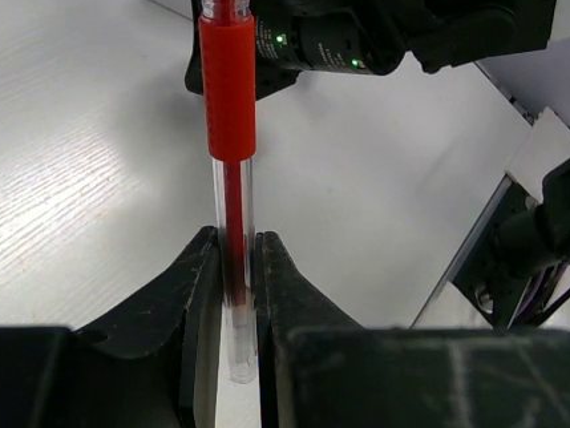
Operator: Judge whether pixel column 181, row 219 lies more than 19 centimetres away from the camera.
(A) Yes
(B) No
Robot: (A)
Operator: What depth would a depth sensor at the camera report for pixel column 92, row 49?
(A) 83 centimetres
(B) 43 centimetres
(C) 307 centimetres
(D) 160 centimetres
Robot: (B)
Operator: Is pixel column 497, row 298 less than 38 centimetres away from where the picture was taken?
(A) Yes
(B) No
Robot: (B)
Operator: What's the camera's distance to pixel column 339, row 130?
(A) 54 centimetres
(B) 94 centimetres
(C) 162 centimetres
(D) 32 centimetres
Robot: (A)
Operator: If I'm looking through this camera, how far away is pixel column 363, row 113?
(A) 244 centimetres
(B) 150 centimetres
(C) 57 centimetres
(D) 93 centimetres
Robot: (C)
Operator: Any idea how far pixel column 497, row 298 is from pixel column 181, row 219?
(A) 18 centimetres
(B) 34 centimetres
(C) 5 centimetres
(D) 9 centimetres
Robot: (B)
Operator: What's the depth of pixel column 85, row 124 in this frame?
(A) 26 centimetres
(B) 16 centimetres
(C) 40 centimetres
Robot: (C)
